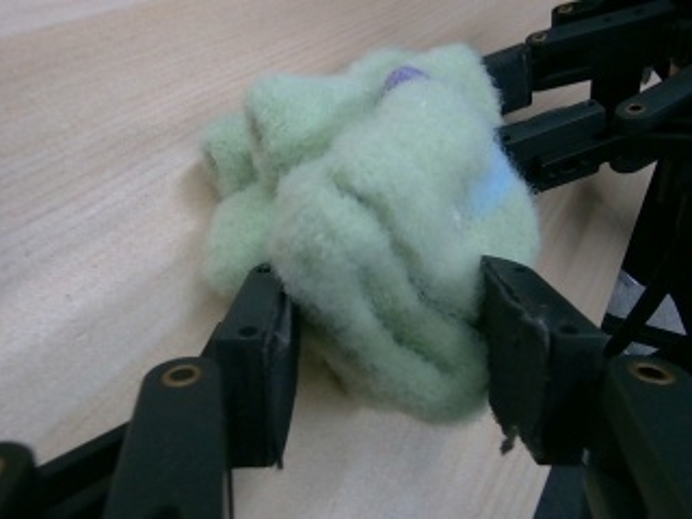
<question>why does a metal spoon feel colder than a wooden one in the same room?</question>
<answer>metal conducts heat away from your hand faster than wood does, so it feels colder even at the same temperature.</answer>
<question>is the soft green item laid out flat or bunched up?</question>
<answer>it's bunched up in a crumpled heap.</answer>
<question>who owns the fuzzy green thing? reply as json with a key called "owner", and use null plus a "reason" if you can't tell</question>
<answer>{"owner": null, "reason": "can't tell who owns it from a photo"}</answer>
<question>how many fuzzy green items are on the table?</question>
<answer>there's one fuzzy green item on the table.</answer>
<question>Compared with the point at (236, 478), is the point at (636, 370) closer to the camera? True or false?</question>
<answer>true</answer>
